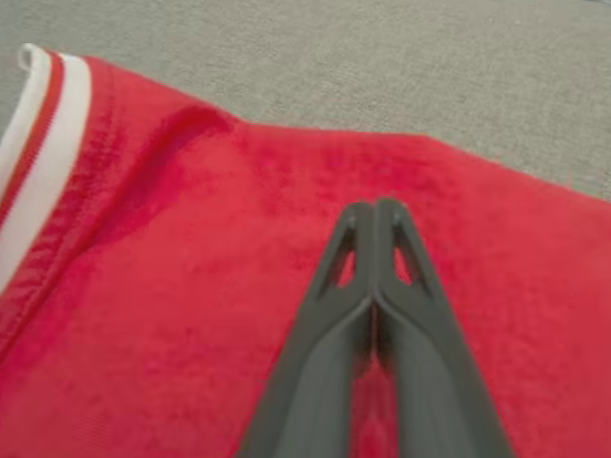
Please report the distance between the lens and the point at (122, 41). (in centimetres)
26.6 centimeters.
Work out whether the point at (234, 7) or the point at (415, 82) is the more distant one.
The point at (234, 7).
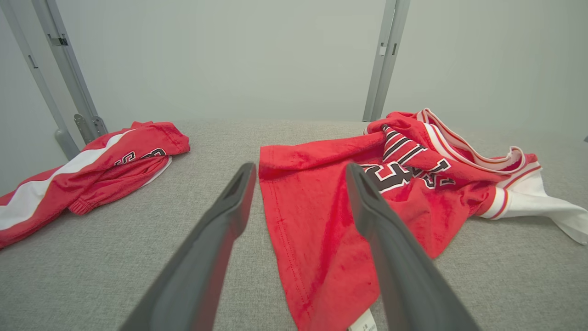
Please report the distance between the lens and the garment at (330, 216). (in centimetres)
24.2 centimeters.
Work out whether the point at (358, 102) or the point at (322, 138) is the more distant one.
The point at (358, 102).
